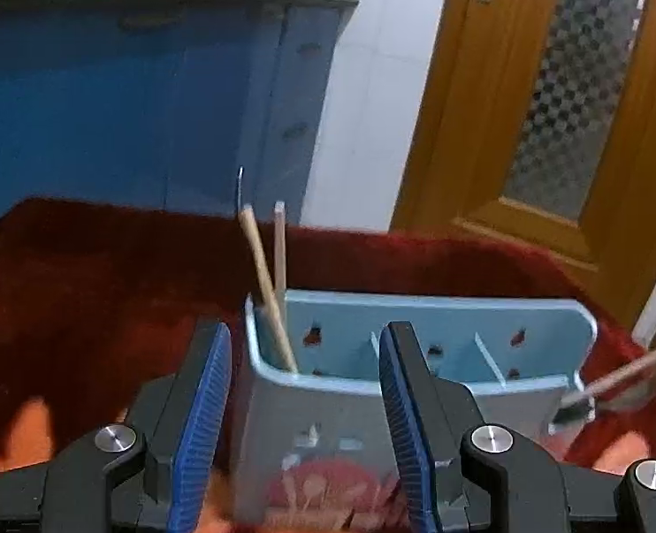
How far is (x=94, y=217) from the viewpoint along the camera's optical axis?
47.8cm

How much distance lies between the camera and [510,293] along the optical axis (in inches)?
20.08

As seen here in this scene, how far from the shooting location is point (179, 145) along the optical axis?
3.261ft

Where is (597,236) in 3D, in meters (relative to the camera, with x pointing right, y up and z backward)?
(0.807, 0.070, -1.500)

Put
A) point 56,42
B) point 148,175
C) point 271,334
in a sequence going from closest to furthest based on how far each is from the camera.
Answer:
point 271,334 → point 56,42 → point 148,175

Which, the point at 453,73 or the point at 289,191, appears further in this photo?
the point at 289,191

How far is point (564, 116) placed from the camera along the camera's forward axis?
4.626 feet

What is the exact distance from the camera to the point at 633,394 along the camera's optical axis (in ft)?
0.854

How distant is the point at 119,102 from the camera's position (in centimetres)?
78.2

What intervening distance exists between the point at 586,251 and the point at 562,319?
1395 mm

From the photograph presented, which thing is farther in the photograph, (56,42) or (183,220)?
(56,42)

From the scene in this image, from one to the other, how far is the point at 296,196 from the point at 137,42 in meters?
0.985

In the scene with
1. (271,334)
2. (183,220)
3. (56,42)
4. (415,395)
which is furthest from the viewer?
(56,42)

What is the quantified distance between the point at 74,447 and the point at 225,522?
0.208 m

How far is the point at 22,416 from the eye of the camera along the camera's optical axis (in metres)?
0.273

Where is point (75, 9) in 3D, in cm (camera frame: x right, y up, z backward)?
(-33.6, 33.2, -60.8)

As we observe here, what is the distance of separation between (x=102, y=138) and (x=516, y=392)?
744mm

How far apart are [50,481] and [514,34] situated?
5.111 feet

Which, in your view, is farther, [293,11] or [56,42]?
[293,11]

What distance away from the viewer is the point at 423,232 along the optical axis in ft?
5.576

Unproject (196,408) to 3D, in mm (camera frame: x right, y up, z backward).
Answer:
(-22, -25, -91)

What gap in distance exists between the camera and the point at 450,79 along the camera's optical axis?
147.6cm
